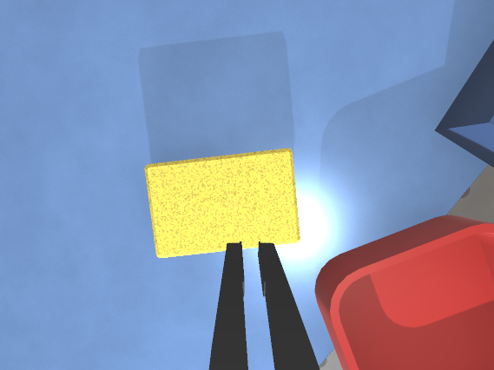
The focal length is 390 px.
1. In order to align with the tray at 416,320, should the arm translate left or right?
Right
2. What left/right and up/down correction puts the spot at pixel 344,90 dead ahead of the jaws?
6.5 cm to the right / 3.5 cm up
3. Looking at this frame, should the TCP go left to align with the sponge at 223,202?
Yes
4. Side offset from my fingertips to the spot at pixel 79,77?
10.2 cm to the left
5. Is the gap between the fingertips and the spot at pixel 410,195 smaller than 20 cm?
Yes
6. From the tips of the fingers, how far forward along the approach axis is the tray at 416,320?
6.7 cm
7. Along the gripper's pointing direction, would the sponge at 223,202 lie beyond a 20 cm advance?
No
